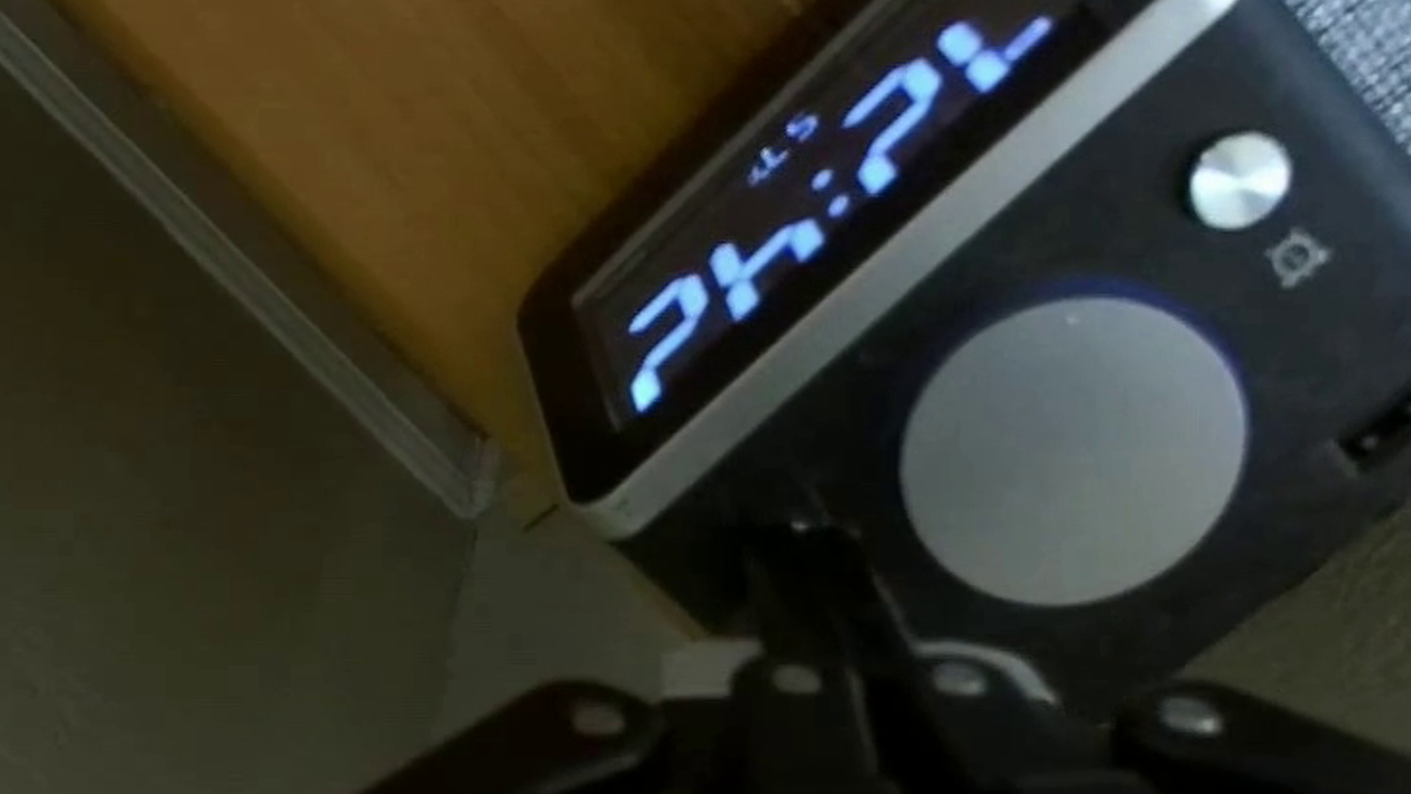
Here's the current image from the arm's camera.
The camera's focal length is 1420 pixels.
i need the depth for the big round disc
(in inches) Roughly is fine. Number only.
7
Work out how far the small silver button is from the camera's viewpoint. (in inches) Roughly is fine. Number only.
6
Tell me the distance from the camera to the clock. (in inches) Roughly is fine. Number only.
6
Would a 1 inch slot accommodate the big round disc widthwise? Write 1 for yes and 0 for no.
0
